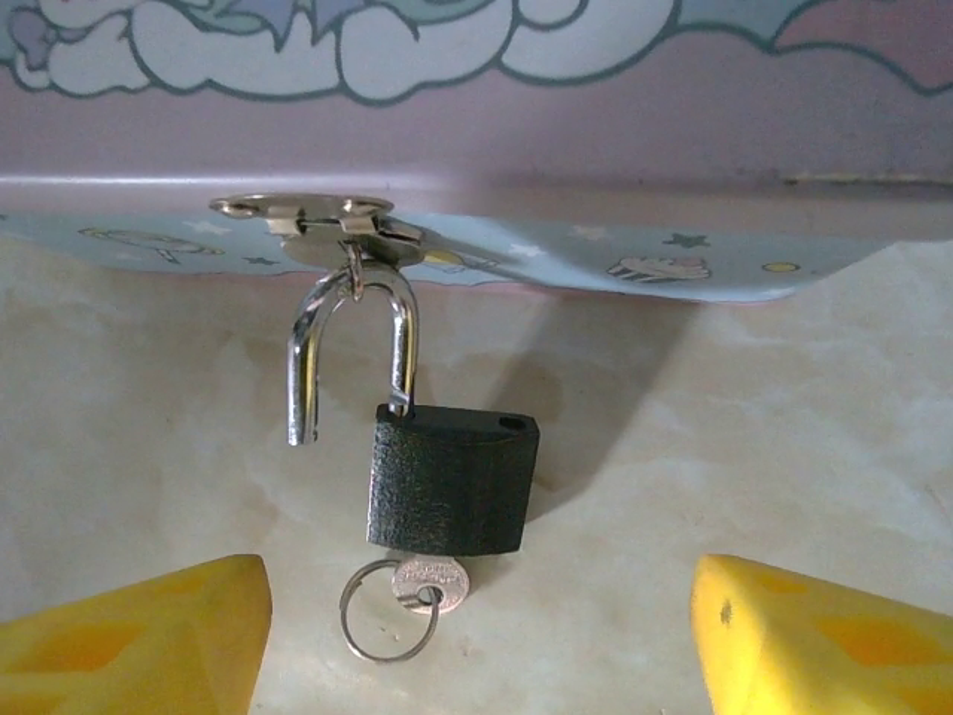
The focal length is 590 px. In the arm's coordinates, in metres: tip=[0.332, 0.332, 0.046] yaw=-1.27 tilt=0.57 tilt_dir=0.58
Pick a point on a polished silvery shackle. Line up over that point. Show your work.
Polished silvery shackle: at (304, 373)
Going straight down, the gripper lands at: (499, 553)
Gap right in the image: about -0.026 m
Gap up in the image: about 0.034 m
Image right, in the arm's axes = (cos(yaw), sin(yaw)) = (cos(-1.27), sin(-1.27)) = (0.296, -0.955)
Image up, in the arm's axes = (-sin(yaw), cos(yaw)) = (0.955, 0.296)
Move = gap right * image right + gap up * image up = -0.026 * (0.296, -0.955) + 0.034 * (0.955, 0.296) = (0.025, 0.035) m
Target = tip + move = (0.332, 0.332) + (0.025, 0.035) = (0.357, 0.367) m
Length of the move = sqrt(0.025^2 + 0.035^2) = 0.043 m
Lined up before moving (within 0.02 m)? 0.043 >= 0.02, so no
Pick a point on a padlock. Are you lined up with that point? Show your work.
Padlock: at (450, 481)
Going straight down, the gripper lands at: (499, 553)
Gap right in the image: about -0.008 m
Gap up in the image: about 0.015 m
Image right, in the arm's axes = (cos(yaw), sin(yaw)) = (cos(-1.27), sin(-1.27)) = (0.296, -0.955)
Image up, in the arm's axes = (-sin(yaw), cos(yaw)) = (0.955, 0.296)
Move = gap right * image right + gap up * image up = -0.008 * (0.296, -0.955) + 0.015 * (0.955, 0.296) = (0.012, 0.012) m
Target = tip + move = (0.332, 0.332) + (0.012, 0.012) = (0.344, 0.344) m
Length of the move = sqrt(0.012^2 + 0.012^2) = 0.017 m
Lined up (within 0.02 m)? 0.017 < 0.02, so yes
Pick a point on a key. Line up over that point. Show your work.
Key: at (431, 581)
Going straight down, the gripper lands at: (499, 553)
Gap right in the image: about -0.018 m
Gap up in the image: about -0.009 m
Image right, in the arm's axes = (cos(yaw), sin(yaw)) = (cos(-1.27), sin(-1.27)) = (0.296, -0.955)
Image up, in the arm's axes = (-sin(yaw), cos(yaw)) = (0.955, 0.296)
Move = gap right * image right + gap up * image up = -0.018 * (0.296, -0.955) + (-0.009) * (0.955, 0.296) = (-0.014, 0.015) m
Target = tip + move = (0.332, 0.332) + (-0.014, 0.015) = (0.318, 0.347) m
Length of the move = sqrt((-0.014)^2 + 0.015^2) = 0.021 m
Lined up before moving (within 0.02 m)? 0.021 >= 0.02, so no
